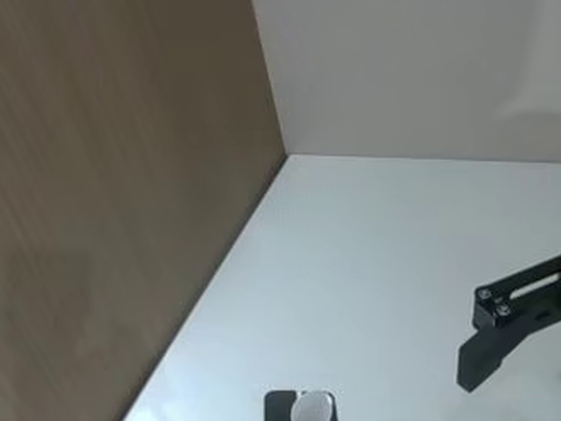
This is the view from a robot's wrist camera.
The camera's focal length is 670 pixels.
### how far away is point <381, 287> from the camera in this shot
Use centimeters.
59.8 cm

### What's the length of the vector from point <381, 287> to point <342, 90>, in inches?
9.8 in

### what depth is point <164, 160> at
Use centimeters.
57.0 cm

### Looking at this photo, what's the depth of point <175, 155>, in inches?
23.1 in

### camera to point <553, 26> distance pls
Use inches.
24.4 in

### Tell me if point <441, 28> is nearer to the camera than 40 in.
Yep

